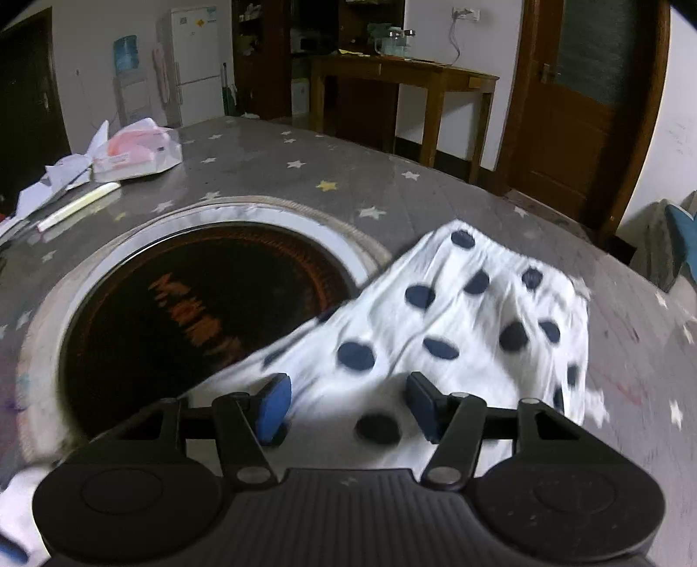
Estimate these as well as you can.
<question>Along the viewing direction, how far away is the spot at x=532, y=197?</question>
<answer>1879 millimeters</answer>
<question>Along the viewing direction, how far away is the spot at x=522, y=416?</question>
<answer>76 millimeters</answer>
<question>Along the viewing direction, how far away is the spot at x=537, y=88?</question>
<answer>1421 millimeters</answer>
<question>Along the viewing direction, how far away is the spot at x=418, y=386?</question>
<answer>117 millimeters</answer>
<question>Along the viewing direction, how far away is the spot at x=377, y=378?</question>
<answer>167 millimeters</answer>
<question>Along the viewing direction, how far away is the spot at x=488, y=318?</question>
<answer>193 millimeters</answer>
